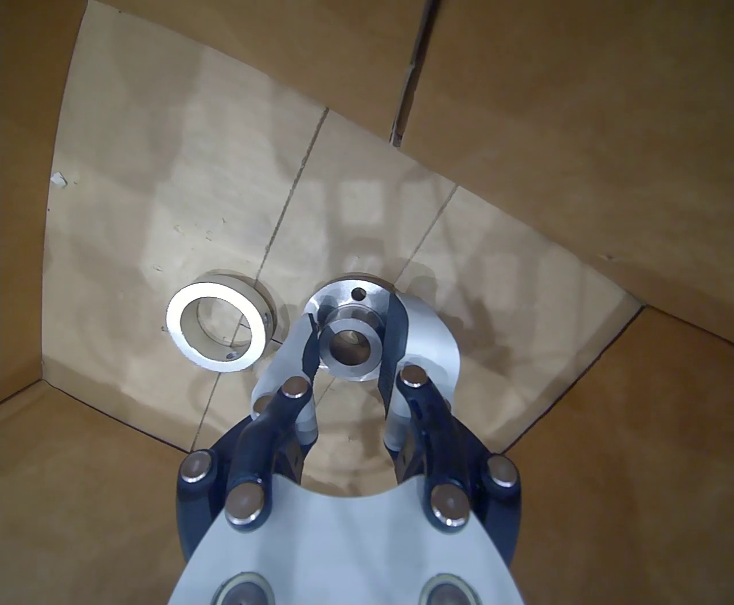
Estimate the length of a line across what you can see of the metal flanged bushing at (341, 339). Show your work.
Actual size ≈ 4.9 cm
Edge pixels: (336, 377), (351, 277)
Apparent size = √((351 - 336)² + (377 - 277)²) = 101 px
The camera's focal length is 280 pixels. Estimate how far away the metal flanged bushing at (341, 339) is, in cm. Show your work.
Depth = focal length × actual size / apparent size = 280 × 4.9 / 101 = 13.6 cm
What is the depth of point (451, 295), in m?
0.140
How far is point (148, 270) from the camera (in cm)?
14.0
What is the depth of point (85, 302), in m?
0.148
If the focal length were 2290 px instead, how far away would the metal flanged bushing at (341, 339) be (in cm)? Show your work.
Depth = focal length × actual size / apparent size = 2290 × 4.9 / 101 = 111.1 cm
